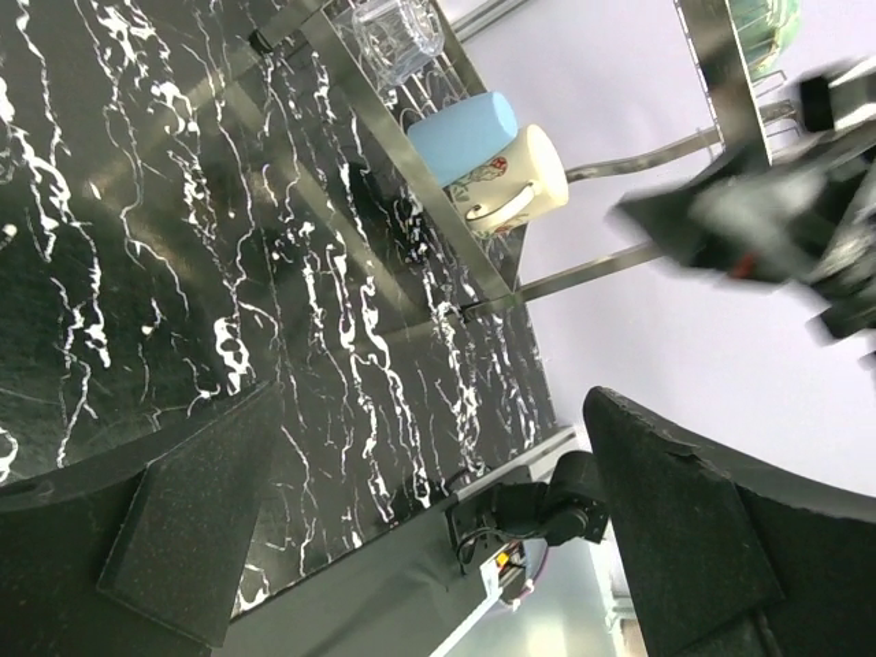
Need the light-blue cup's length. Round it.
About 11 centimeters
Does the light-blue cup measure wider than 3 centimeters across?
Yes
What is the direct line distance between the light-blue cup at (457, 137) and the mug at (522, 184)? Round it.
About 9 centimeters
